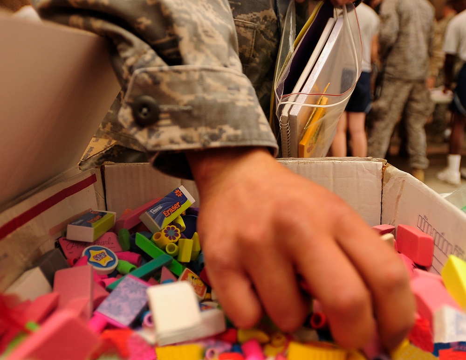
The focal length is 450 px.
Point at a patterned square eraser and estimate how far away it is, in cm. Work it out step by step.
Pixel: (125, 301)
Opposite edges: (108, 321), (142, 280)
Size in the image = sqrt((142 - 108)^2 + (321 - 280)^2) = 53 px
True size ≈ 3.3 cm
Depth = focal length * true size / size in the image = 450 * 3.3 / 53 = 28.0 cm
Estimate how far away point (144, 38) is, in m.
0.26
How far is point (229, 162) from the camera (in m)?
0.25
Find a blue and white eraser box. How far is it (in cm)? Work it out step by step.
Pixel: (167, 209)
Opposite edges: (145, 225), (188, 193)
Size in the image = sqrt((188 - 145)^2 + (225 - 193)^2) = 54 px
True size ≈ 4.5 cm
Depth = focal length * true size / size in the image = 450 * 4.5 / 54 = 37.5 cm
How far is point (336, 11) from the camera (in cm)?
45.4
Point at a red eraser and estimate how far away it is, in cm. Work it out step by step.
Pixel: (431, 296)
Opposite edges: (413, 278), (461, 311)
Size in the image = sqrt((461 - 413)^2 + (311 - 278)^2) = 58 px
True size ≈ 3.4 cm
Depth = focal length * true size / size in the image = 450 * 3.4 / 58 = 26.4 cm
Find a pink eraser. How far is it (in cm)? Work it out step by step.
Pixel: (81, 245)
Opposite edges: (61, 248), (119, 242)
Size in the image = sqrt((119 - 61)^2 + (248 - 242)^2) = 58 px
True size ≈ 4.5 cm
Depth = focal length * true size / size in the image = 450 * 4.5 / 58 = 34.9 cm
